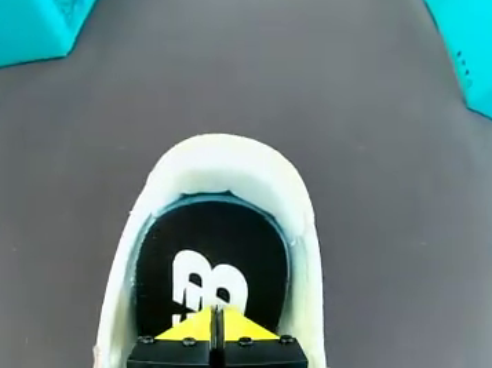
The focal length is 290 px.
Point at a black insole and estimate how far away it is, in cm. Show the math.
Location: (228, 250)
Endpoints: (135, 269), (287, 262)
Span in pixels = sqrt((287 - 135)^2 + (269 - 262)^2) = 152 px
Actual span ≈ 5.7 cm
Distance from the camera = focal length * actual span / span in pixels = 290 * 5.7 / 152 = 10.9 cm
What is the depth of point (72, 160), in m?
0.201
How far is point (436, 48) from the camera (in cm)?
23.1
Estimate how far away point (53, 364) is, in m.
0.170
